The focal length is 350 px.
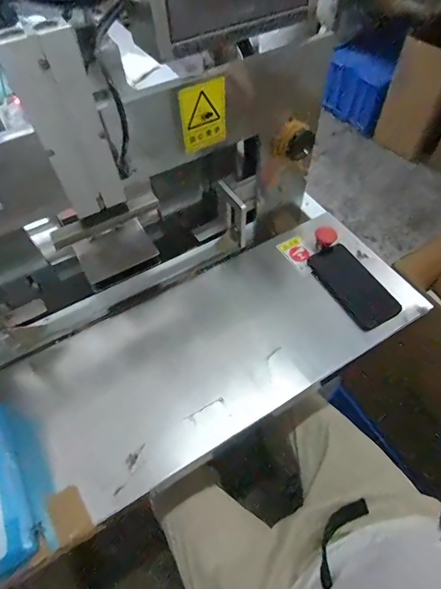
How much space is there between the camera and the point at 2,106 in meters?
0.81

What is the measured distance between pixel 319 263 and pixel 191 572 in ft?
1.79

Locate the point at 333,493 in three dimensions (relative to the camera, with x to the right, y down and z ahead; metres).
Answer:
(0.192, 0.340, 0.606)

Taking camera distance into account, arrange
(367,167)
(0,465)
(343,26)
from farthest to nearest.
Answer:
1. (343,26)
2. (367,167)
3. (0,465)

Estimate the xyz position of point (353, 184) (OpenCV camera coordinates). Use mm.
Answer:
(654, -543, 1749)

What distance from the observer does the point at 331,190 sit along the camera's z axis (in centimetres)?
178.3

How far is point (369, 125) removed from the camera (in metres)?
2.08

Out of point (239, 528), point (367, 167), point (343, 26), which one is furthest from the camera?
point (343, 26)

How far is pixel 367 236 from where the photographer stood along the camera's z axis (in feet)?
5.62

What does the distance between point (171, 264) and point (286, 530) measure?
1.632ft

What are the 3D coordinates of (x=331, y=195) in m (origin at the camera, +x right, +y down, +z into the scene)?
(0.558, -0.496, 1.785)

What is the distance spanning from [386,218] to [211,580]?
159.3cm

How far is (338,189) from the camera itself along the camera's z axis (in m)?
1.77

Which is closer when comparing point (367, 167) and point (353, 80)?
point (367, 167)

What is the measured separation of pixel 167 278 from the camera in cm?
67.9

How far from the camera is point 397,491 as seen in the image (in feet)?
1.88

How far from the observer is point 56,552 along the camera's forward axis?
0.42 metres

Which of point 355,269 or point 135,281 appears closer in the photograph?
point 355,269

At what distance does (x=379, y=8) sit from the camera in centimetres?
195.3

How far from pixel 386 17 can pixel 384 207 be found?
1.14 meters

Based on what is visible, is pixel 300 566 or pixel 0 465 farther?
pixel 300 566

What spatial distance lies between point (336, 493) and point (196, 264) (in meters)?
0.47

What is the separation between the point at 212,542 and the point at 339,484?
0.773ft
